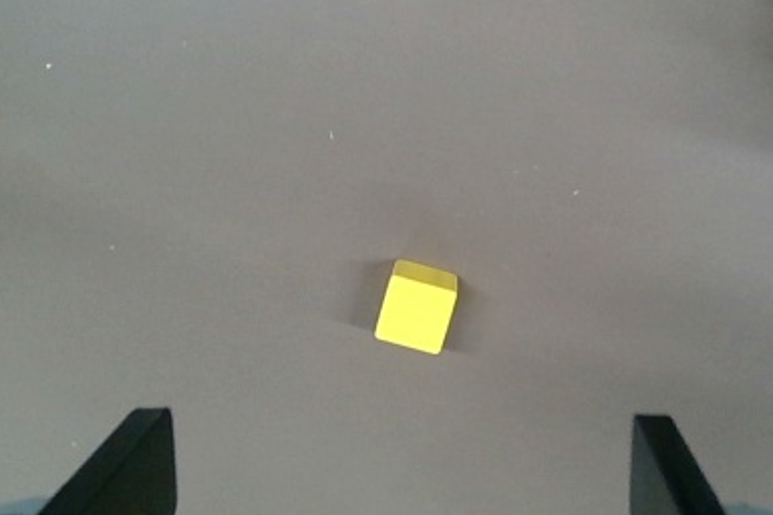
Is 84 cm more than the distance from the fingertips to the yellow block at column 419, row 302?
yes
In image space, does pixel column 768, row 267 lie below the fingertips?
no
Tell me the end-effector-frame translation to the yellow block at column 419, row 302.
1.6 cm to the left / 9.9 cm down / 39.9 cm forward
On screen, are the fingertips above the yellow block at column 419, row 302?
no
